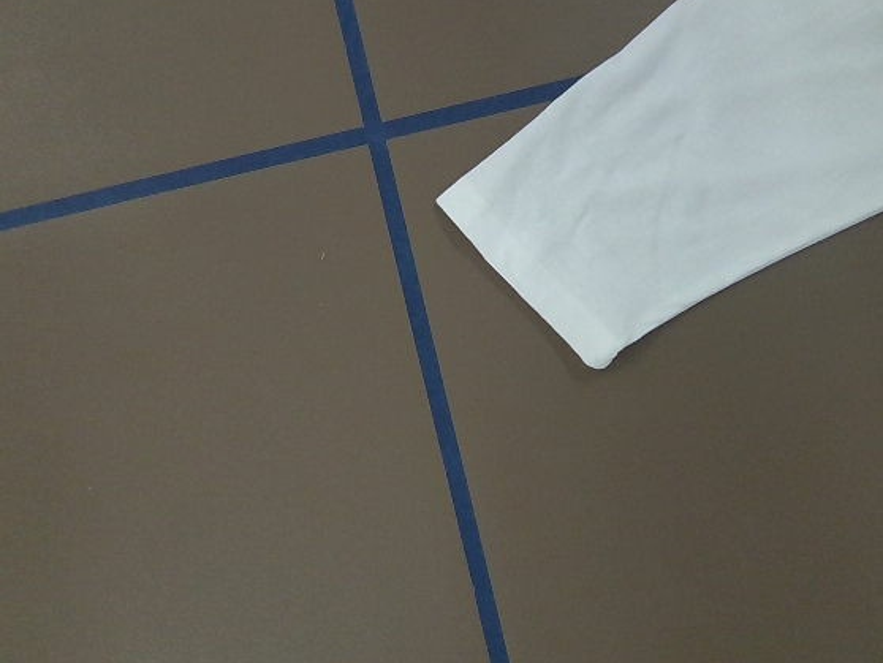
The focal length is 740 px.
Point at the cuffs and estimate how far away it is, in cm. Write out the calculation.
Position in the image: (538, 277)
Endpoints: (451, 187), (612, 359)
Size in pixels = √((612 − 451)² + (359 − 187)²) = 236 px
Actual size ≈ 12.7 cm
Distance = focal length × actual size ÷ size in pixels = 740 × 12.7 ÷ 236 = 39.8 cm
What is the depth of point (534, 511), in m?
0.393
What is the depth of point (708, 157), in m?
0.401
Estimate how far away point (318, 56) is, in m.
0.401
